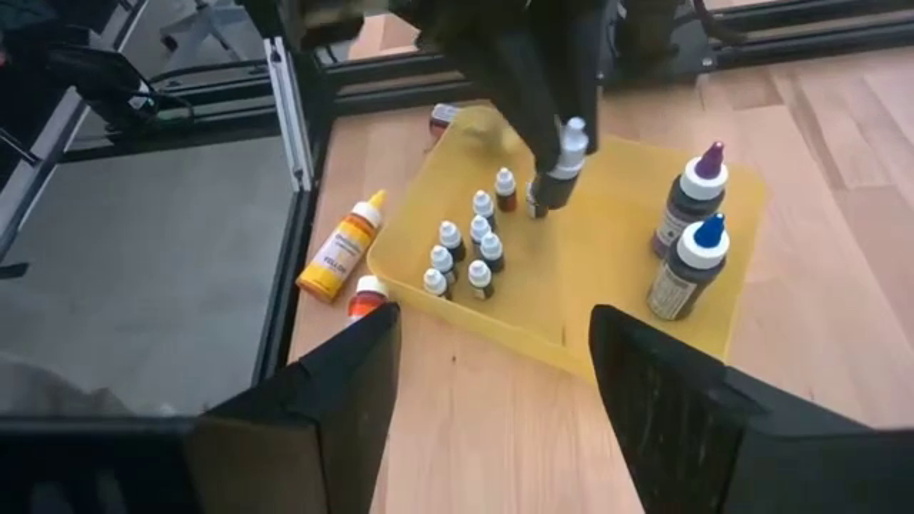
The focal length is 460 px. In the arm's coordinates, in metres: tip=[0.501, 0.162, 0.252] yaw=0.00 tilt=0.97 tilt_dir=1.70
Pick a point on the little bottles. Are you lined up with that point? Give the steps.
Little bottles: pixel (493, 247)
Going straight down, the gripper lands at: (541, 485)
Gap right in the picture ≈ -0.020 m
Gap up in the picture ≈ 0.166 m
Picture right, in the arm's axes = (cos(yaw), sin(yaw)) = (cos(0.00), sin(0.00)) = (1.000, 0.000)
Picture up, in the arm's axes = (-sin(yaw), cos(yaw)) = (0.000, 1.000)
Move = gap right × picture right + gap up × picture up = -0.020 × (1.000, 0.000) + 0.166 × (0.000, 1.000) = (-0.020, 0.166) m
Goal = tip + move = (0.501, 0.162) + (-0.020, 0.166) = (0.481, 0.328) m
Distance to move = √((-0.020)² + 0.166²) = 0.167 m
Lined up (within 0.02 m)? 0.167 ≥ 0.02, so no
